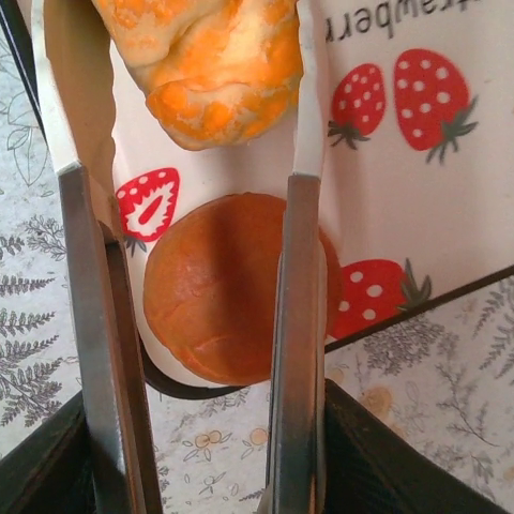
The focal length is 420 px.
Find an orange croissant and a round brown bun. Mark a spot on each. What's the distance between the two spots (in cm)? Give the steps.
Orange croissant: pixel (212, 64), depth ~ 10.6 cm
Round brown bun: pixel (217, 290), depth ~ 17.7 cm
Gap in the image plane ~ 6.3 cm
Depth gap = 17.7 - 10.6 = 7.1 cm
Straight-line distance = sqrt(gap in the image plane**2 + depth gap**2) = sqrt(6.3**2 + 7.1**2) = 9.5 cm
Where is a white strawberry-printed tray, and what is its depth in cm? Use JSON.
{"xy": [485, 214], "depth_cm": 25.3}
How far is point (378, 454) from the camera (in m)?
0.060
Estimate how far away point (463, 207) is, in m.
0.248
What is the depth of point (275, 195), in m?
0.215
